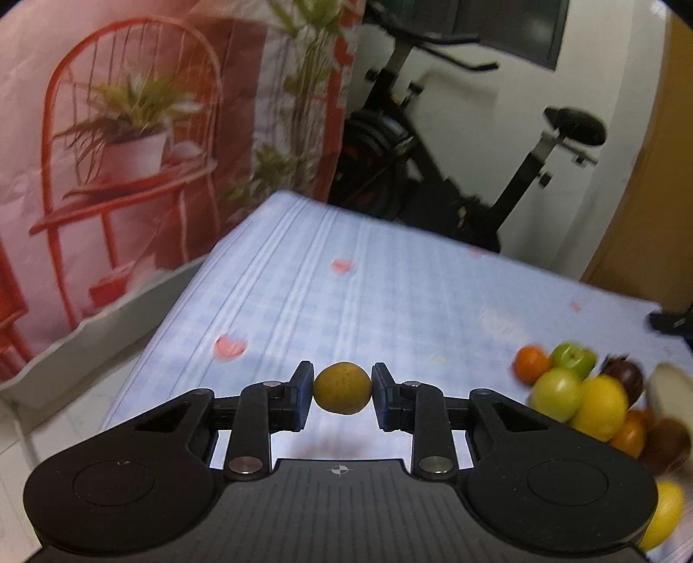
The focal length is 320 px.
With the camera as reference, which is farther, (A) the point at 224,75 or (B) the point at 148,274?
(B) the point at 148,274

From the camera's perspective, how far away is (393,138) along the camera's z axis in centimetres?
102.3

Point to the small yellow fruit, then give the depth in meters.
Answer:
(341, 388), 0.132 meters

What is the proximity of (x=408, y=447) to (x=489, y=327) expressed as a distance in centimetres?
17.9

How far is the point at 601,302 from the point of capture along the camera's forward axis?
17.44 inches

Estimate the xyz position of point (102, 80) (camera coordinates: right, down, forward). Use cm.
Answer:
(-42.4, -36.1, 35.7)

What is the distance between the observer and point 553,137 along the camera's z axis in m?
0.747

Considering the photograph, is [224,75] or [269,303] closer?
[269,303]

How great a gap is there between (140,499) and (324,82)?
1.027 meters

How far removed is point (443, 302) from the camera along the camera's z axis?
34.9 centimetres

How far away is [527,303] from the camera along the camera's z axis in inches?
15.12

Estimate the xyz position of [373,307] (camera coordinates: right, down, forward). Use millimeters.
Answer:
(28, 20, 321)

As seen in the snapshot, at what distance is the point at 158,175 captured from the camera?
575mm

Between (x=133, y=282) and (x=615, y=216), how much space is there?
1.115m

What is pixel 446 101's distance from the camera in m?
1.121

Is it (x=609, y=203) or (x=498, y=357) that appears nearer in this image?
(x=498, y=357)

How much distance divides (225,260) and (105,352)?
1.854 ft

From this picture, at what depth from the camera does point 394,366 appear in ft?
0.873
